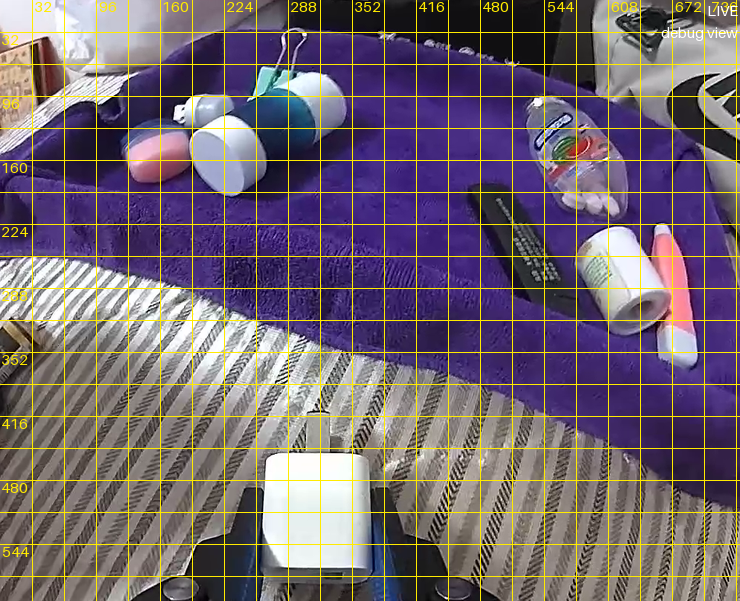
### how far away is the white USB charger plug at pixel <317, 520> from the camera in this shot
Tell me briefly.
Around 9.1 centimetres.

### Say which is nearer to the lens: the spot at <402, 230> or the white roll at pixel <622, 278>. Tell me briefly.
Closer: the white roll at pixel <622, 278>

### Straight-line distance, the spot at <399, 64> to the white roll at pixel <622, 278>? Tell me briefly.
Around 19.7 centimetres.

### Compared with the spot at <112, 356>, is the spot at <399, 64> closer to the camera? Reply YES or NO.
NO.

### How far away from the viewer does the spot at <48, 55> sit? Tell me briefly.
The camera is 51.7 centimetres from the spot at <48, 55>.

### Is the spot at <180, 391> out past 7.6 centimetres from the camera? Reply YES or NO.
YES.

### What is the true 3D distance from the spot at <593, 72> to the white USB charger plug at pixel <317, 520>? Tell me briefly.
Best guess: 38.4 centimetres.

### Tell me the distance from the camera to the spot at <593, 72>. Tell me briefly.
Around 31.3 centimetres.

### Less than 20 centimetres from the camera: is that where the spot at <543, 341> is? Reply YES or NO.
YES.

